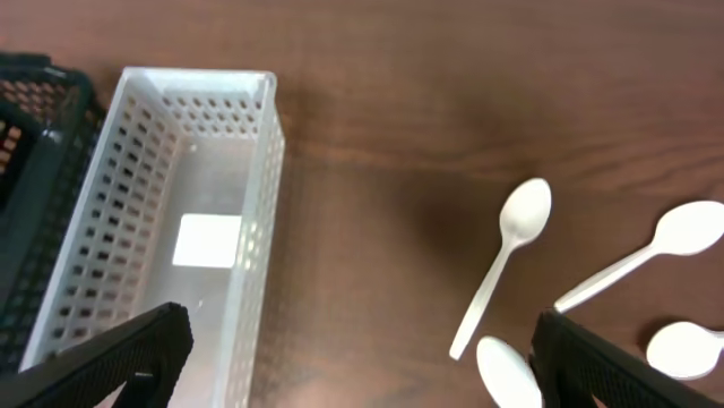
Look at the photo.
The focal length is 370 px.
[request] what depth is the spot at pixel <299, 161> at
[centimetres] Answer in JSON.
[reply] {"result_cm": 35.4}
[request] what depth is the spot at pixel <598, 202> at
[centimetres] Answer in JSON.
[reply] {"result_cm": 33.1}
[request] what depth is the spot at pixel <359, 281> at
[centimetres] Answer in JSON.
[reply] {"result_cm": 31.5}
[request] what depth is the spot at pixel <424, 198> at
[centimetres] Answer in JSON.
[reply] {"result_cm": 33.8}
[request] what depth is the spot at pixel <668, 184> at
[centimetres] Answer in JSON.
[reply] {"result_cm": 33.5}
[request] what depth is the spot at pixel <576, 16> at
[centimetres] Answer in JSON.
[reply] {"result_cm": 40.1}
